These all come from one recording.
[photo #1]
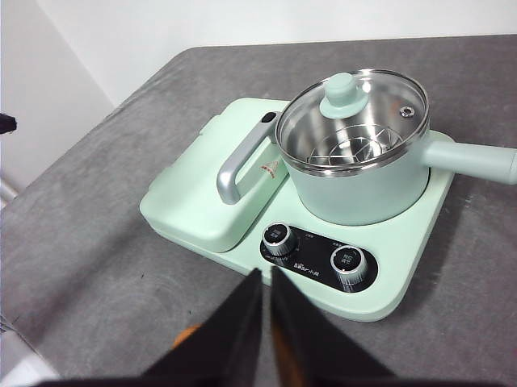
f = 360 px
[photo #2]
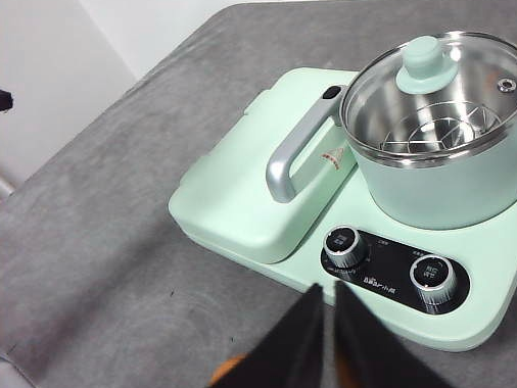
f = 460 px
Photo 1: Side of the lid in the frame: right.
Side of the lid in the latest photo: right.
